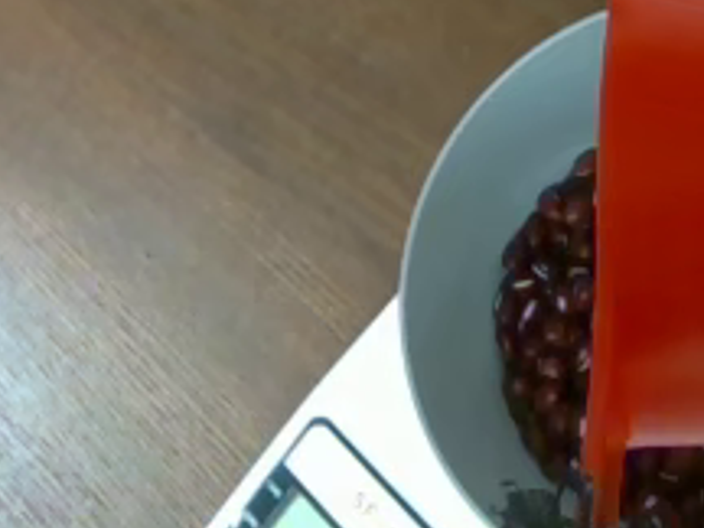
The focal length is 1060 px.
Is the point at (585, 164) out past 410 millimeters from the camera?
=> No
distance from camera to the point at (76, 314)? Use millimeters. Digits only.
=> 361
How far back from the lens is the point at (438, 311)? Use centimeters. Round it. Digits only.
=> 23
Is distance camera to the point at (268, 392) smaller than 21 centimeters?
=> No
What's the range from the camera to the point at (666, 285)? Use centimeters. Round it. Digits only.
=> 10
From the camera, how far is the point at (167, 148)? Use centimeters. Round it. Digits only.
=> 36
